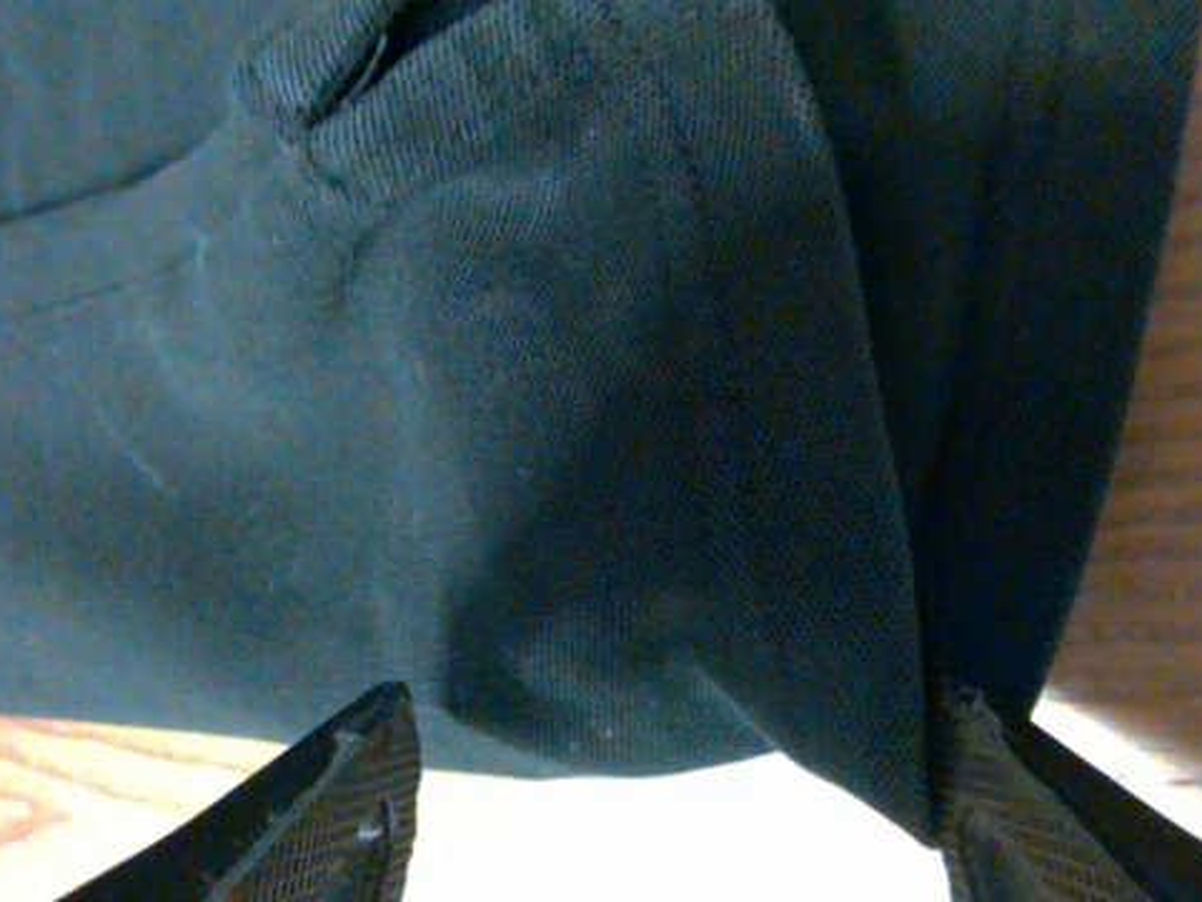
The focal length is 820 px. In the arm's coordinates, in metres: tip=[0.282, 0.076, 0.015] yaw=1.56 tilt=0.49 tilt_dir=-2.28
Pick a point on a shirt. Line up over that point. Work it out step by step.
Shirt: pixel (499, 377)
Spot straight below the gripper: (711, 691)
Gap right in the image ≈ -0.030 m
Gap up in the image ≈ 0.043 m
Image right, in the arm's axes = (cos(yaw), sin(yaw)) = (cos(1.56), sin(1.56)) = (0.011, 1.000)
Image up, in the arm's axes = (-sin(yaw), cos(yaw)) = (-1.000, 0.011)
Move = gap right × image right + gap up × image up = -0.030 × (0.011, 1.000) + 0.043 × (-1.000, 0.011) = (-0.043, -0.030) m
New position = tip + move = (0.282, 0.076) + (-0.043, -0.030) = (0.239, 0.046) m
Distance to move = √((-0.043)² + (-0.030)²) = 0.052 m
Lined up already (within 0.02 m)? 0.052 ≥ 0.02, so no
